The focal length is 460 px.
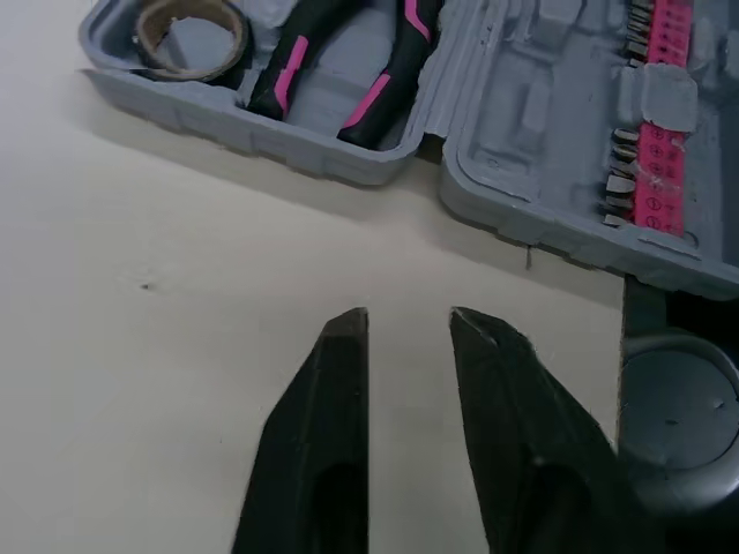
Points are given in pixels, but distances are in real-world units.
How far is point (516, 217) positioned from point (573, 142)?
2.20 inches

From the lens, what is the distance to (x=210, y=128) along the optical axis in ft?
0.511

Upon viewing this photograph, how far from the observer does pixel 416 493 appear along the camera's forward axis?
79 millimetres

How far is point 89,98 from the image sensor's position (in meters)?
0.162

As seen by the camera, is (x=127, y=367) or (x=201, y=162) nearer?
(x=127, y=367)

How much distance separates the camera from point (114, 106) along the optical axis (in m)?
0.162

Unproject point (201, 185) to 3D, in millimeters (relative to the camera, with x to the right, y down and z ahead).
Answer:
(-59, -32, 155)

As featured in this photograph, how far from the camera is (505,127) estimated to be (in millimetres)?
173

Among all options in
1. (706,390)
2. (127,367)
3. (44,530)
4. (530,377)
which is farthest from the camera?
(706,390)

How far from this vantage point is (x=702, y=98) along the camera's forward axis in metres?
0.192

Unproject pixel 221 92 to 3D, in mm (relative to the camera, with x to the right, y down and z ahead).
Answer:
(-49, -61, 147)

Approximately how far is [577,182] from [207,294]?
13.7cm

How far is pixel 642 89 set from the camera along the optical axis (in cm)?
17.2

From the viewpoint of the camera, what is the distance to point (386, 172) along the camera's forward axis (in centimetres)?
15.1

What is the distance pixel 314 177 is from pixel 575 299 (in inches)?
3.96

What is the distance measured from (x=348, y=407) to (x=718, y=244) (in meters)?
0.168

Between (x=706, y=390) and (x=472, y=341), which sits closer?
(x=472, y=341)

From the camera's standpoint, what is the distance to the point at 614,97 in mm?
179

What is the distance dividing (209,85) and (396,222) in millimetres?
77

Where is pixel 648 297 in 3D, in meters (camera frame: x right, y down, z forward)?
(0.098, 0.006, 0.161)

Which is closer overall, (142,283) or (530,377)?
(530,377)

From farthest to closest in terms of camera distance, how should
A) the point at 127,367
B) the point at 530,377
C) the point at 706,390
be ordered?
1. the point at 706,390
2. the point at 127,367
3. the point at 530,377

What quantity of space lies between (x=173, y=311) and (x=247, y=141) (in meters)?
0.061
